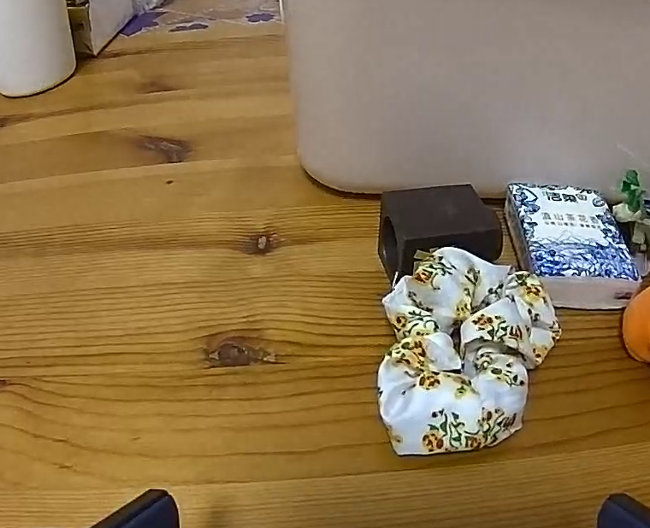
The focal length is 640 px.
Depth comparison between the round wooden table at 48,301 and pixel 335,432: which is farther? the round wooden table at 48,301
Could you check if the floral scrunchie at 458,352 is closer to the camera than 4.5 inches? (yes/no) no
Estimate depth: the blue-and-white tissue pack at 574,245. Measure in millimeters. 247 millimeters
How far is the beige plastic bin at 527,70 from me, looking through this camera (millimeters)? 247 millimeters
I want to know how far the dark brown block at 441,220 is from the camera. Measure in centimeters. 24.4 centimeters
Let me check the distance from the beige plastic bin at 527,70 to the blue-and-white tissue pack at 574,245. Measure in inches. 3.0 inches
